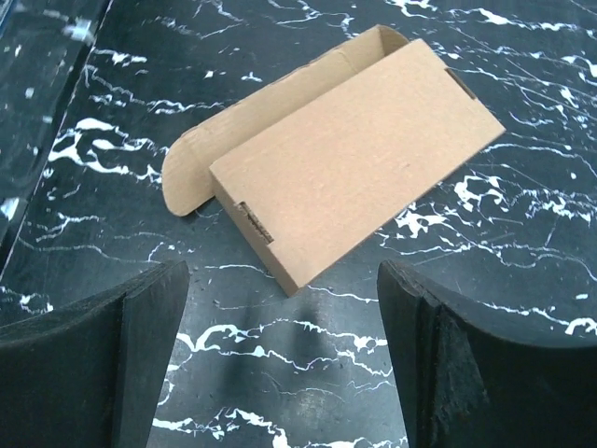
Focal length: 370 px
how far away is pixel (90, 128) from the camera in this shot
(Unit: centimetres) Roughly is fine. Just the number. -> 27
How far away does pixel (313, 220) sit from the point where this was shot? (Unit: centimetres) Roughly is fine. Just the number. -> 22
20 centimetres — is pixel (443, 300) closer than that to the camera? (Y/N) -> Y
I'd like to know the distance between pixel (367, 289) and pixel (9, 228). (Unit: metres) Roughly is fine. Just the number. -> 0.25
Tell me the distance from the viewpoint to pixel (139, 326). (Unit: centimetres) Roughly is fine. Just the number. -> 11
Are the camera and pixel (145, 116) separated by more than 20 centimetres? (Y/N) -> Y
